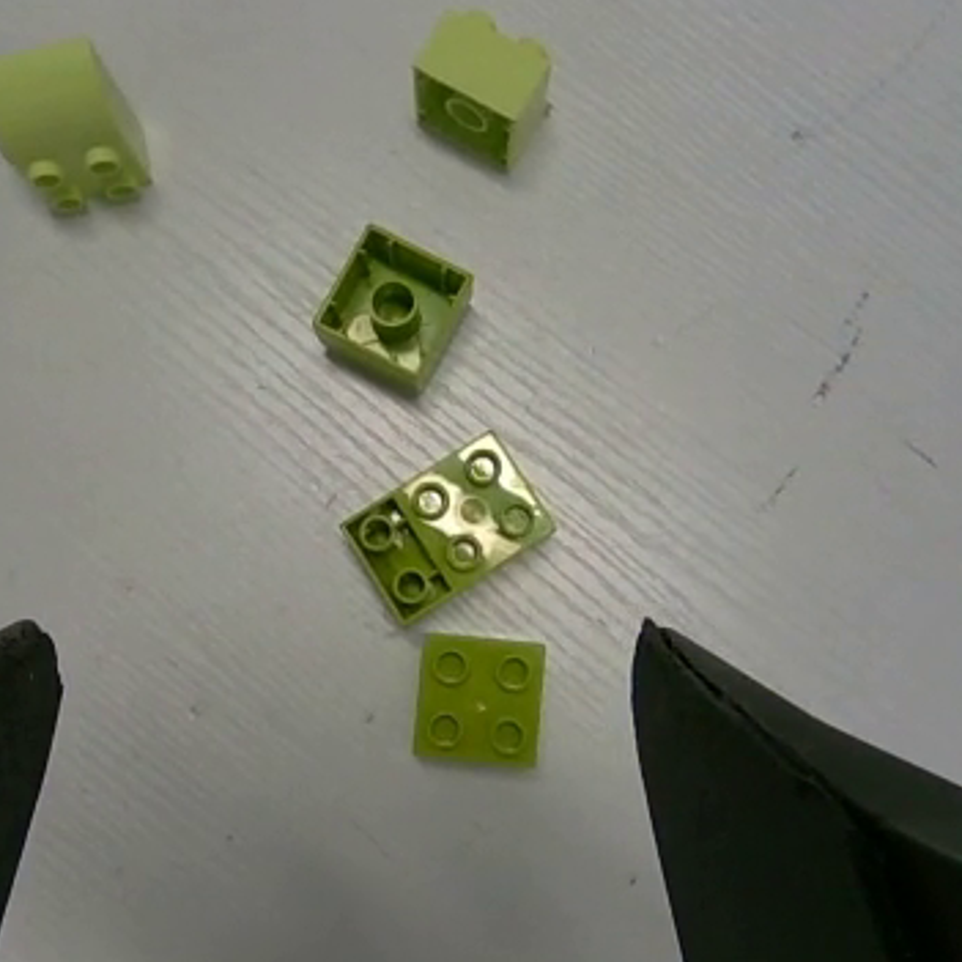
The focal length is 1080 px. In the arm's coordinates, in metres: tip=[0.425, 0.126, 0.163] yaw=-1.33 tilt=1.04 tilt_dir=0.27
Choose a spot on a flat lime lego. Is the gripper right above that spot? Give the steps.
Flat lime lego: pixel (481, 697)
Where the gripper would land: (391, 671)
Offset right in the image ≈ 0.024 m
Offset up in the image ≈ -0.007 m
Image right, in the arm's axes = (cos(yaw), sin(yaw)) = (cos(-1.33), sin(-1.33)) = (0.238, -0.971)
Image up, in the arm's axes = (-sin(yaw), cos(yaw)) = (0.971, 0.238)
Move = offset right × image right + offset up × image up = 0.024 × (0.238, -0.971) + (-0.007) × (0.971, 0.238) = (-0.001, -0.025) m
Target = tip + move = (0.425, 0.126) + (-0.001, -0.025) = (0.424, 0.101) m
Length of the move = √((-0.001)² + (-0.025)²) = 0.025 m
Lined up (within 0.02 m)? 0.025 ≥ 0.02, so no
